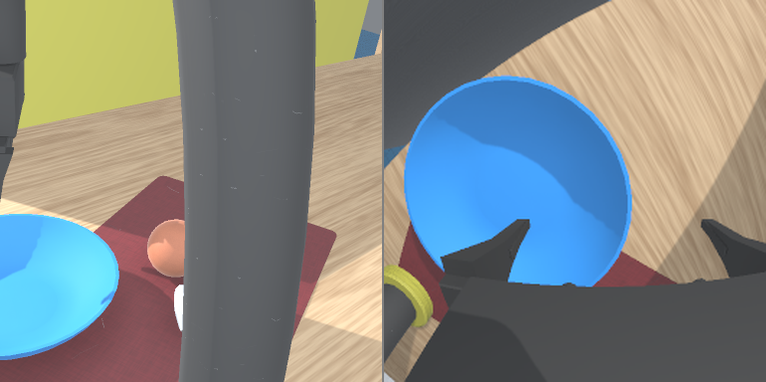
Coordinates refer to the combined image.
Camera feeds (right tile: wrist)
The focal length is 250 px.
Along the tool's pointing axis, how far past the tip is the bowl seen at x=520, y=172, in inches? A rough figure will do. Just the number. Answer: 3
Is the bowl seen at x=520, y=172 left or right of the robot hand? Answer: left
